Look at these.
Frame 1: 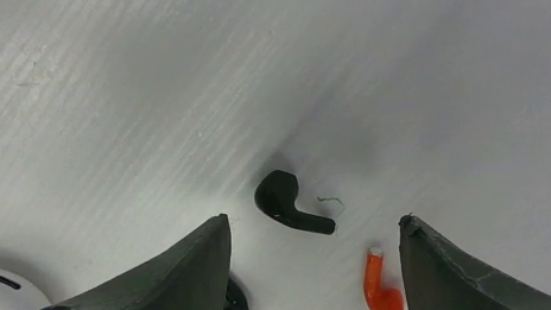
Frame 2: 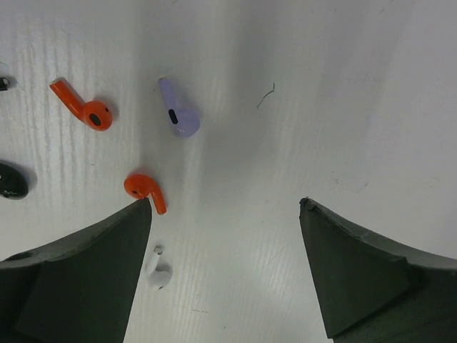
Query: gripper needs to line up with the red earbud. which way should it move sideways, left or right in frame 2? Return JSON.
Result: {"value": "left"}
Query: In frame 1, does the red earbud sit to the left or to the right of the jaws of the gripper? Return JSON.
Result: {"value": "right"}
